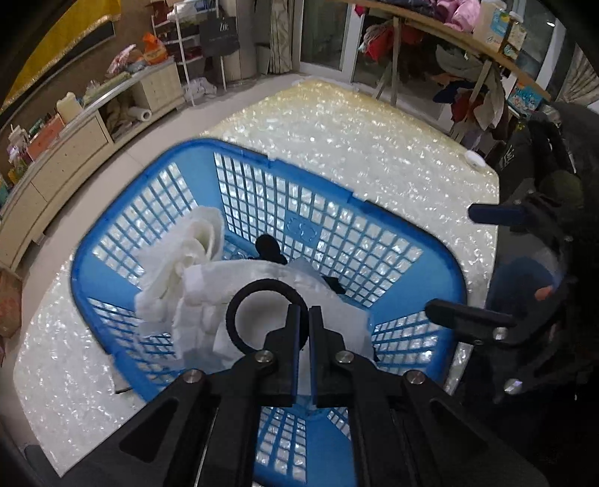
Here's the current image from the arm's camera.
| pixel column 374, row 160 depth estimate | 36.4 centimetres |
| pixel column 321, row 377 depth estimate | 6.8 centimetres |
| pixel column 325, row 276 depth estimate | 22.6 centimetres |
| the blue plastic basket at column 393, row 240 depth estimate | 15.1 centimetres |
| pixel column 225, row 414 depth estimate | 4.7 centimetres |
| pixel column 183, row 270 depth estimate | 12.6 centimetres |
